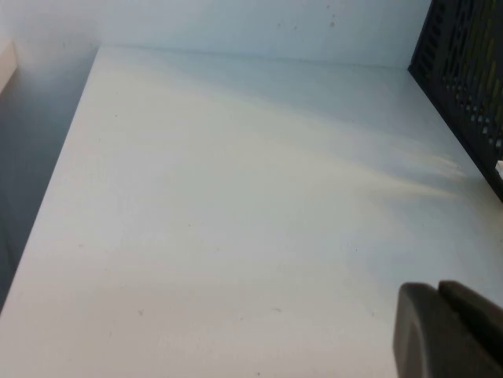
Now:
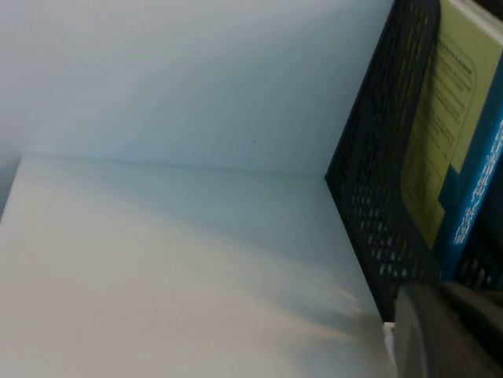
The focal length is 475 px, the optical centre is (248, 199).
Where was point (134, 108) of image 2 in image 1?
out of view
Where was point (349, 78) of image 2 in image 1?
out of view
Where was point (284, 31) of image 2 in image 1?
out of view
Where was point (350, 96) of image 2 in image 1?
out of view
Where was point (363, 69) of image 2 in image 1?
out of view
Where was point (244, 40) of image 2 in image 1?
out of view
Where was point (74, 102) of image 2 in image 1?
out of view
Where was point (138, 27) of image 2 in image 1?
out of view
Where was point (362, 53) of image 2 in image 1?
out of view
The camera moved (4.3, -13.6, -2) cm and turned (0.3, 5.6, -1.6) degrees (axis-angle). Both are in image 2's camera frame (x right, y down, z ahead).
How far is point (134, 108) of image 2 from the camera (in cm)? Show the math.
Match in image 1: out of view, so can't triangulate
Depth ≈ 56.3 cm
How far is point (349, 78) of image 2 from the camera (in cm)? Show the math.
Match in image 1: out of view, so can't triangulate
Depth ≈ 59.9 cm
